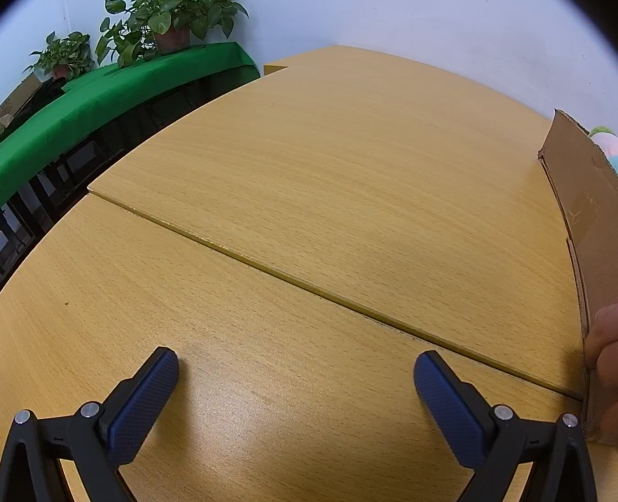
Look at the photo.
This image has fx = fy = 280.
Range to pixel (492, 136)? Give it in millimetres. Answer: about 289 mm
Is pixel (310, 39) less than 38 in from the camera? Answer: yes
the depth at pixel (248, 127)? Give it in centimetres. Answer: about 24.6 cm
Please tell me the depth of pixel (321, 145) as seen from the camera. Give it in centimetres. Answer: about 22.4 cm
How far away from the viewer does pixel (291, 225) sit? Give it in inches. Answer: about 6.4 in
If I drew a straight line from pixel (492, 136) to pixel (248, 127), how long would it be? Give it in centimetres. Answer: about 30.2 cm
